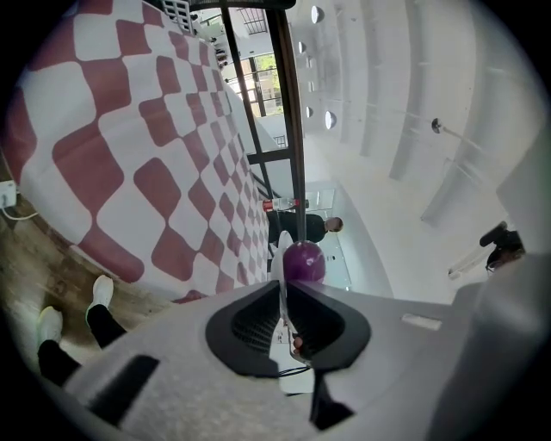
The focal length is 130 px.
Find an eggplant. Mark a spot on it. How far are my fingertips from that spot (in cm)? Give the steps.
Where the fingertips would meet: at (287, 279), depth ≈ 11.0 cm
Eggplant: at (303, 262), depth ≈ 11.2 cm
Ahead = object depth - fingertip depth = 11.2 - 11.0 = 0.2 cm
Right of the fingertips ≈ 1.4 cm
Down from the fingertips ≈ -1.5 cm
Distance = √(ahead² + right² + down²) = √(0.2² + 1.4² + (-1.5)²) = 2.1 cm
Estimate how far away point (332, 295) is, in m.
0.075
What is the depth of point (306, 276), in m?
0.110
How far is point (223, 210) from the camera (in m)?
0.383
